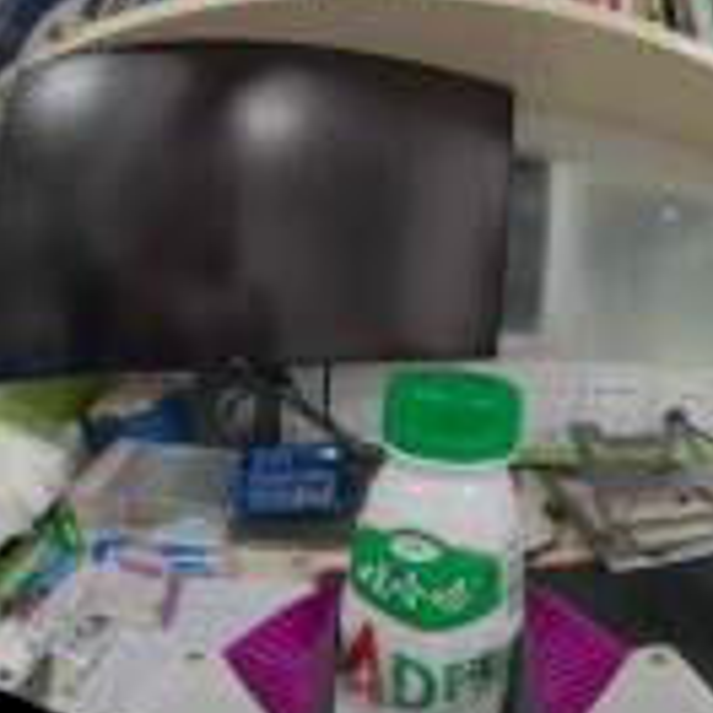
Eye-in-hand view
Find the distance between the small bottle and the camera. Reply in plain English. 0.095 m from the camera.
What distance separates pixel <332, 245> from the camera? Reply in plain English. It's roughly 0.449 m from the lens.
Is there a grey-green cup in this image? No.
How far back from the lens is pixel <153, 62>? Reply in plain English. Depth: 0.358 m.
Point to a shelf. <467, 24>
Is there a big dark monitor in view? Yes.
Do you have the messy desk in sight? Yes.
